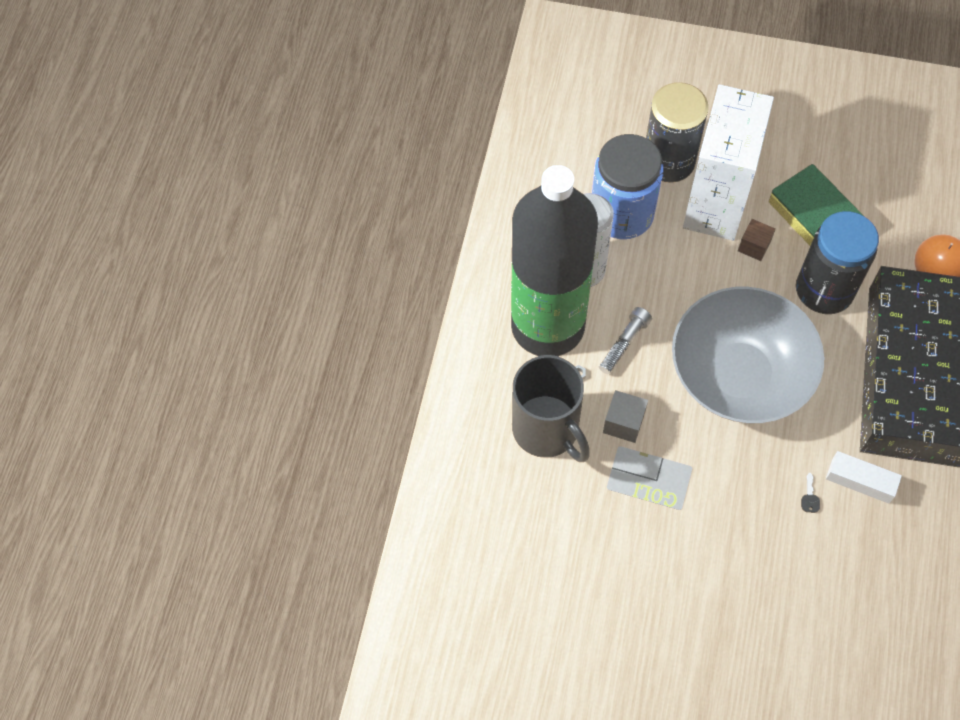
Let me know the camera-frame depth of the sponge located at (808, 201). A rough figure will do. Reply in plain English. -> I'd say 1.6 m.
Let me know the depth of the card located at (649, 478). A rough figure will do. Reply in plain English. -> I'd say 1.5 m.
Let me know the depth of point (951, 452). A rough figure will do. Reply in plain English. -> I'd say 1.4 m.
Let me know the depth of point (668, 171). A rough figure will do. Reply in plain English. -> I'd say 1.6 m.
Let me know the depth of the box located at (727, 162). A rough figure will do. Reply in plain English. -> I'd say 1.5 m.
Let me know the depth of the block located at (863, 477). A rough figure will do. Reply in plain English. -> I'd say 1.5 m.
